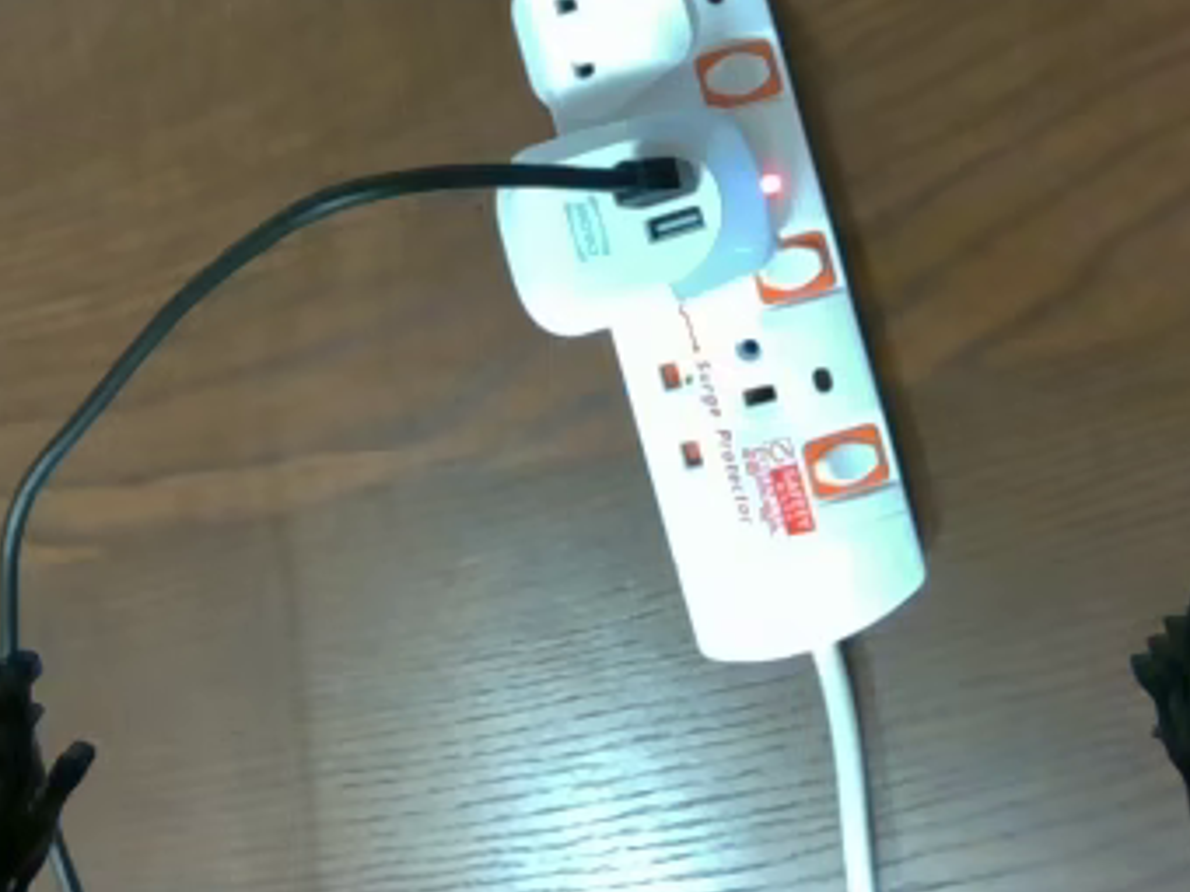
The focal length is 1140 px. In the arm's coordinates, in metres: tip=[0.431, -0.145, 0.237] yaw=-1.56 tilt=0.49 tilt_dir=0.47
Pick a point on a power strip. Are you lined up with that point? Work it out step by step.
Power strip: at (642, 5)
Going straight down, the gripper lands at: (748, 425)
Error right in the image ~ -0.028 m
Error up in the image ~ 0.114 m
Image right, in the arm's axes = (cos(yaw), sin(yaw)) = (cos(-1.56), sin(-1.56)) = (0.011, -1.000)
Image up, in the arm's axes = (-sin(yaw), cos(yaw)) = (1.000, 0.011)
Move = error right * image right + error up * image up = -0.028 * (0.011, -1.000) + 0.114 * (1.000, 0.011) = (0.114, 0.029) m
Goal = tip + move = (0.431, -0.145) + (0.114, 0.029) = (0.545, -0.116) m
Distance to move = sqrt(0.114**2 + 0.029**2) = 0.118 m
Lined up (within 0.02 m)? 0.118 >= 0.02, so no
